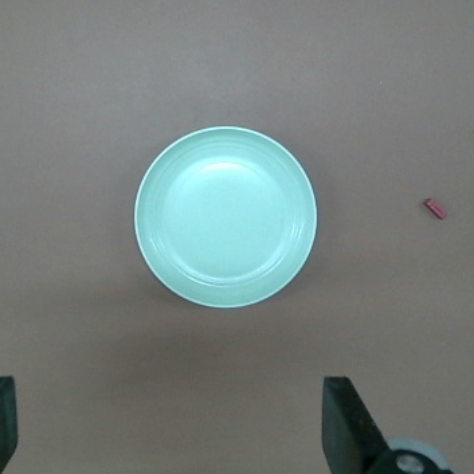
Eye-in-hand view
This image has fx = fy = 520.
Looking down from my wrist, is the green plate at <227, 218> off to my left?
No
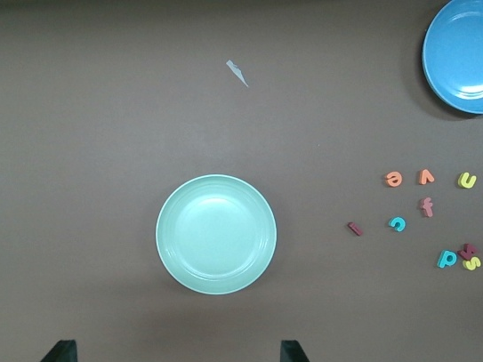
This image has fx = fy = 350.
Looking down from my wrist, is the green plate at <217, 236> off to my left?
No
